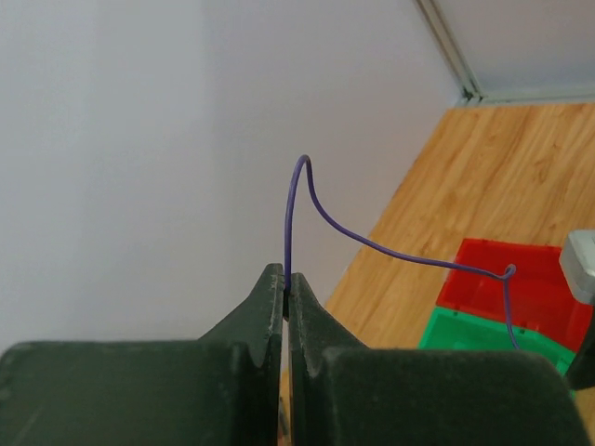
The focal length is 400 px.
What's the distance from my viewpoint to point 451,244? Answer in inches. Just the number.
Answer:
28.8
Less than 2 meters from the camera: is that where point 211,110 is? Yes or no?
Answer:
yes
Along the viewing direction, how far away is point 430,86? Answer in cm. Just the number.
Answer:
90.3
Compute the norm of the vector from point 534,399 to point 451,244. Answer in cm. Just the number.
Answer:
74.6
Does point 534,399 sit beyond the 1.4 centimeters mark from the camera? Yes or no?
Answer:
yes
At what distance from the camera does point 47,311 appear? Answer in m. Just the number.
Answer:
0.548
